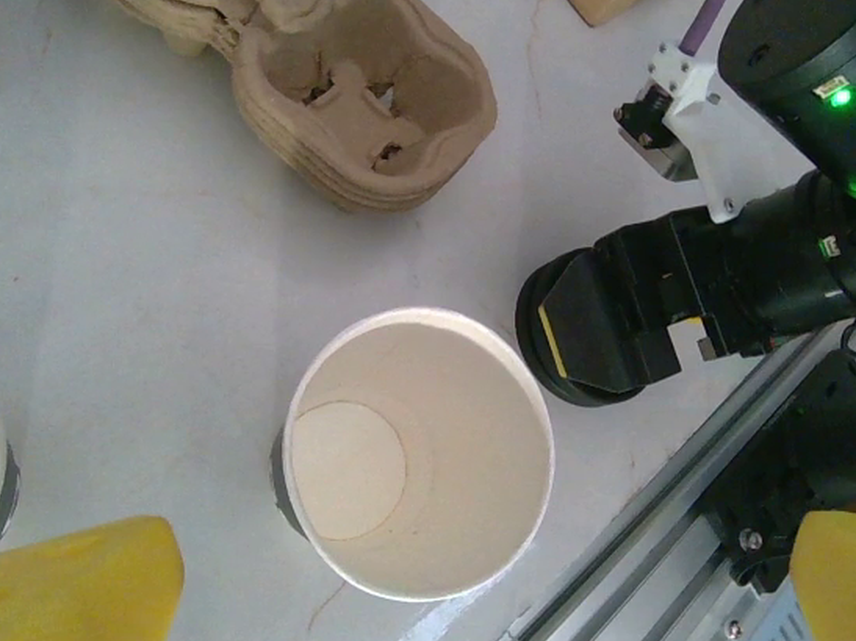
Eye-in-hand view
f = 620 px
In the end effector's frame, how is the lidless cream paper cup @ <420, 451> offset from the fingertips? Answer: left by 28 millimetres; down by 104 millimetres; forward by 156 millimetres
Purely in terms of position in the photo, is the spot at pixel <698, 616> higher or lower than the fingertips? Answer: lower
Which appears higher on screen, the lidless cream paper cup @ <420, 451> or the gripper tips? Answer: the lidless cream paper cup @ <420, 451>
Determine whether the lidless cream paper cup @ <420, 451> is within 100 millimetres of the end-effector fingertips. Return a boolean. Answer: false
